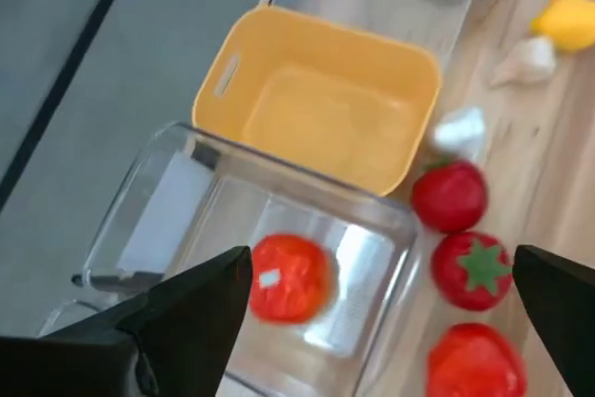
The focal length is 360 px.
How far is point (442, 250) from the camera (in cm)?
30.3
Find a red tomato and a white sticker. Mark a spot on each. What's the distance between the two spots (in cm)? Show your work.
Red tomato: at (471, 264), depth ≈ 28.1 cm
White sticker: at (270, 277), depth ≈ 29.6 cm
Difference across the image ≈ 16.2 cm
Depth difference = 29.6 − 28.1 = 1.5 cm
Distance = √(difference across the image² + depth difference²) = √(16.2² + 1.5²) = 16.3 cm
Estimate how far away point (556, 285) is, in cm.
8.7
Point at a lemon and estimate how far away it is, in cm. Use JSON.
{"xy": [573, 21], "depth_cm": 34.0}
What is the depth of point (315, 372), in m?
0.341
